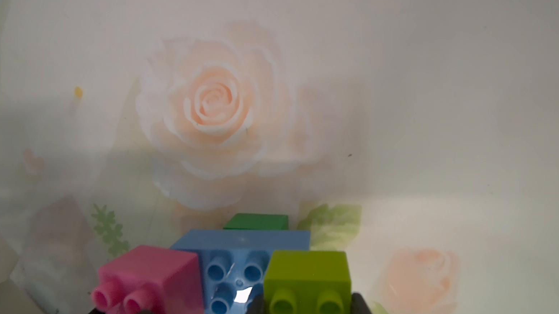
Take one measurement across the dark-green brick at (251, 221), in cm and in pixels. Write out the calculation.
Real size ≈ 3.6 cm
Opposite edges: (228, 221), (288, 222)
Apparent size = √((288 - 228)² + (222 - 221)²) = 60 px
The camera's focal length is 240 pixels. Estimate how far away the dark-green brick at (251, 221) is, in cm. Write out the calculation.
Depth = focal length × real size / apparent size = 240 × 3.6 / 60 = 14.4 cm
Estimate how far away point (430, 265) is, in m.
0.140
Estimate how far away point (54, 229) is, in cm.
17.4
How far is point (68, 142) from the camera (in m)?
0.159
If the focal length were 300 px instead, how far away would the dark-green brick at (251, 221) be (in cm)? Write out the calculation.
Depth = focal length × real size / apparent size = 300 × 3.6 / 60 = 18.0 cm
